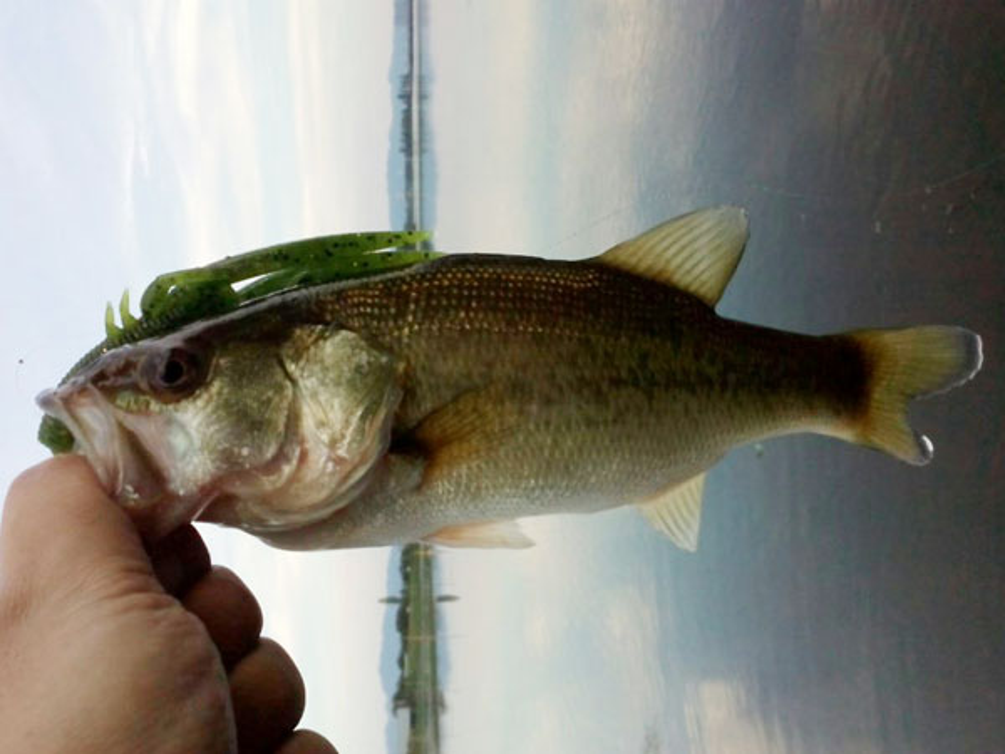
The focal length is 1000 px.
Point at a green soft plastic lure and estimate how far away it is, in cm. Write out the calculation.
Pixel: (230, 292)
Opposite edges: (39, 426), (424, 232)
Apparent size = √((424 - 39)² + (426 - 232)²) = 431 px
Real size ≈ 14.0 cm
Depth = focal length × real size / apparent size = 1000 × 14.0 / 431 = 32.5 cm
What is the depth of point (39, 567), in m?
0.267
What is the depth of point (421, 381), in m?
0.316
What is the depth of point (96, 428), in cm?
29.1
